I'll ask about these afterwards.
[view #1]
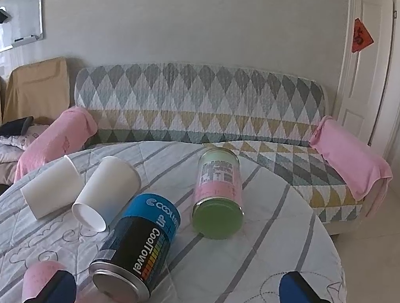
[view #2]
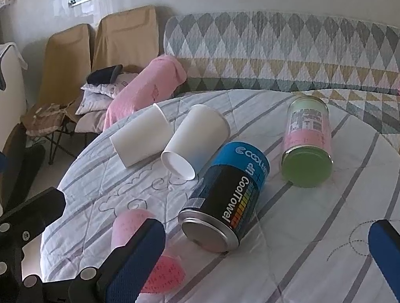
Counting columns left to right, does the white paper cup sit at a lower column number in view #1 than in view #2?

Yes.

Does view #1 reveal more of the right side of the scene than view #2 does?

Yes.

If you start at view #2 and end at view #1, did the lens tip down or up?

Up.

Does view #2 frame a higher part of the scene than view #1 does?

No.

